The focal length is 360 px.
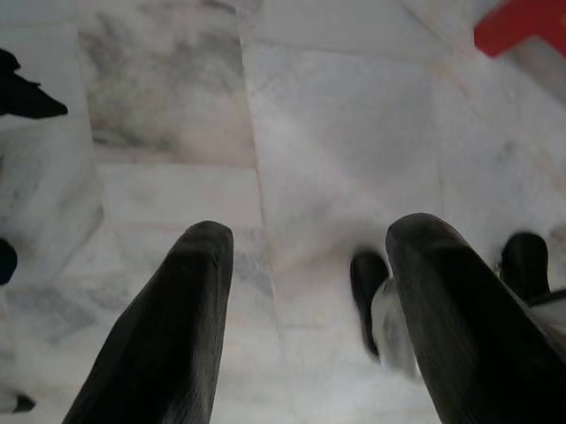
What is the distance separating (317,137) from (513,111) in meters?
0.35

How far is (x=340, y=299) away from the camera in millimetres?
665

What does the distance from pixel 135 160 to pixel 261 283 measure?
340 millimetres

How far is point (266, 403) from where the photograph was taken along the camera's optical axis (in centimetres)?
68.9

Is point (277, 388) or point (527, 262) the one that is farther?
point (277, 388)

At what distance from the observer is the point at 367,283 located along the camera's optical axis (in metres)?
0.61

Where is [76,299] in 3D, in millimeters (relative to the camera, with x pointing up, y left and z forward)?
(-173, 423, 715)

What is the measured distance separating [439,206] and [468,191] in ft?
0.19

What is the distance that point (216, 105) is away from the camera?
66.9 cm

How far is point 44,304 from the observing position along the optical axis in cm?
72.2

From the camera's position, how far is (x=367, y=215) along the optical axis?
65.6cm

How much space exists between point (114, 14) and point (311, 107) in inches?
16.62

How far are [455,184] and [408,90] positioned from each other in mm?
190

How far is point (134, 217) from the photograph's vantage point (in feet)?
2.28

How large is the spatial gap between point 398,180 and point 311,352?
1.174ft

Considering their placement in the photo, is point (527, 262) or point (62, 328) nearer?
point (527, 262)

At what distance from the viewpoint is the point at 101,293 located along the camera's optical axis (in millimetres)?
709

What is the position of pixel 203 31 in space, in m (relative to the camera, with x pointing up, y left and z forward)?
(0.341, 0.156, 0.665)

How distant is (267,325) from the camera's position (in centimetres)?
67.9

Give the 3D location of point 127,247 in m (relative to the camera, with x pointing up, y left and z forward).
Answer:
(-0.068, 0.312, 0.699)
